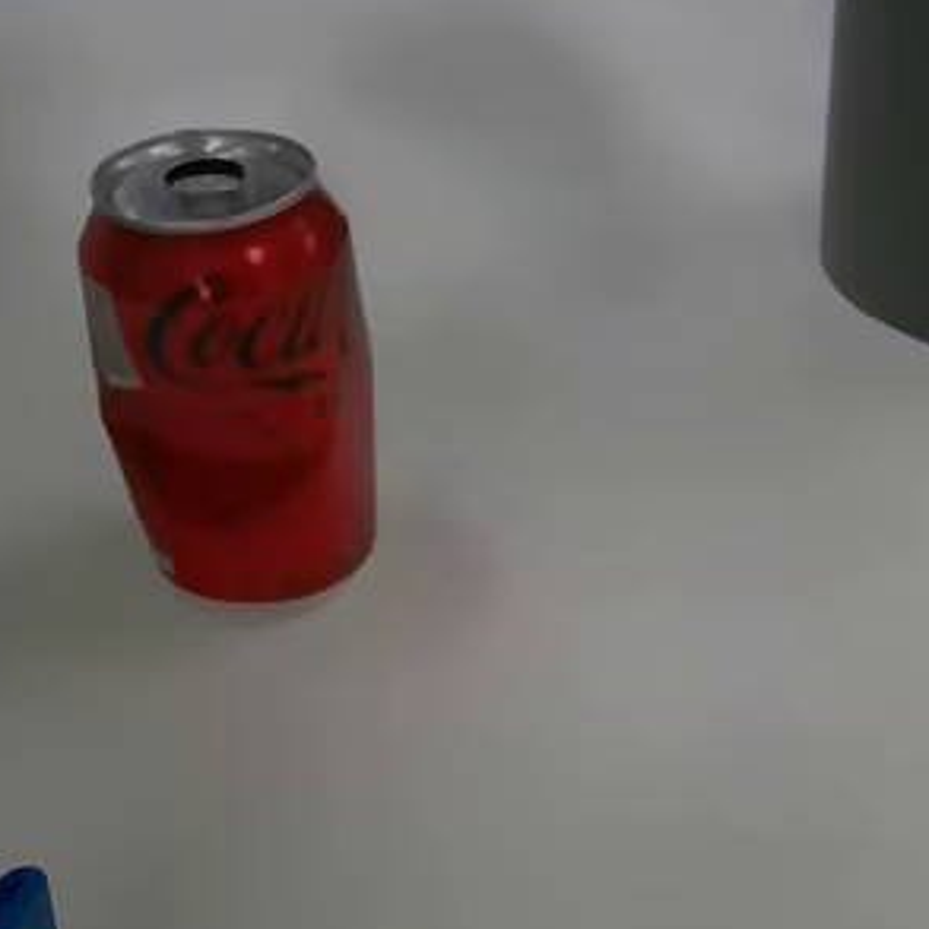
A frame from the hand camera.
The real width of the can near (x=229, y=353) is roughly 6.7 cm.
The object referred to as the can near (x=229, y=353) is roughly 12.7 cm long.
